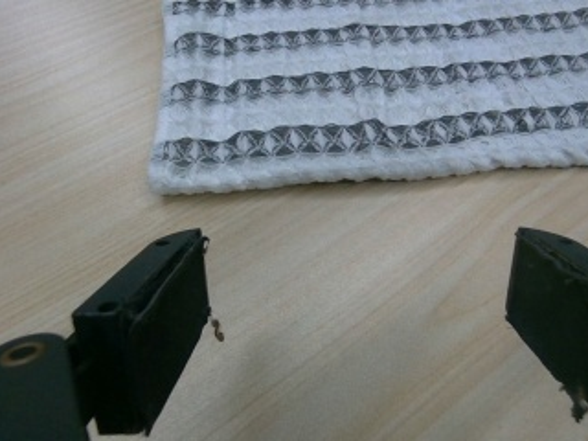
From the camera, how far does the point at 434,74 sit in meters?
0.181

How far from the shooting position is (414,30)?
0.200 m

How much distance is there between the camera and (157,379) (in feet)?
0.239

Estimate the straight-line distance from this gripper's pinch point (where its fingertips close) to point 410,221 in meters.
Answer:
0.039

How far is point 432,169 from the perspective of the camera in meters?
0.152

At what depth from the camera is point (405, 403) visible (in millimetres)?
111

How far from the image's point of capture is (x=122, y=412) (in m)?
0.068

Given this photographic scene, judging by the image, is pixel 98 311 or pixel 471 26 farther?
pixel 471 26

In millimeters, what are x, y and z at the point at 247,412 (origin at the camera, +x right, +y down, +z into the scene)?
(-13, 54, 113)

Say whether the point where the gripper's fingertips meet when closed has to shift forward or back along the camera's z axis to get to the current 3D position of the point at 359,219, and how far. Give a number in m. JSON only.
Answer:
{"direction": "forward", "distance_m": 0.032}

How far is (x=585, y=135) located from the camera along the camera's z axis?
0.155 m

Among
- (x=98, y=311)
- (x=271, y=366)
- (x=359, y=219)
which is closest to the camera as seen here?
(x=98, y=311)

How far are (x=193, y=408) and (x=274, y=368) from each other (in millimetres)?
25

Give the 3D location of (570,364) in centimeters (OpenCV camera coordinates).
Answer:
(5.1, 2.7, 6.9)

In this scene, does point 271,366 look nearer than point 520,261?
No

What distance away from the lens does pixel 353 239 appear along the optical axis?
0.140 meters

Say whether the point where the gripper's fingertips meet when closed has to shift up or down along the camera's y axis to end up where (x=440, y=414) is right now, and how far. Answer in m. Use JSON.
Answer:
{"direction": "down", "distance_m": 0.047}

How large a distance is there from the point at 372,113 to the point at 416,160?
3.2cm

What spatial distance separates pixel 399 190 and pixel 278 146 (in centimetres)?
5.2

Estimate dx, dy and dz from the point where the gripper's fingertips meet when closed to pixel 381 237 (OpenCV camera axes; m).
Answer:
(0.012, -0.001, 0.028)

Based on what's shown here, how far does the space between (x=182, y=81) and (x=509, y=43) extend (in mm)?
161

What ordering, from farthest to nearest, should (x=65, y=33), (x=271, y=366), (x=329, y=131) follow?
(x=65, y=33) > (x=329, y=131) > (x=271, y=366)

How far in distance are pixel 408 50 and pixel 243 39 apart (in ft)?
0.274

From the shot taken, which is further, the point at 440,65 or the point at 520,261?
the point at 440,65

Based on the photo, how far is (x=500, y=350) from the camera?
11.6 centimetres

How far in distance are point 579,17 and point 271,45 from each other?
0.533 ft

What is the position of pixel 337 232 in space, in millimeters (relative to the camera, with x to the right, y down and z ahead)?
(16, 4, 142)
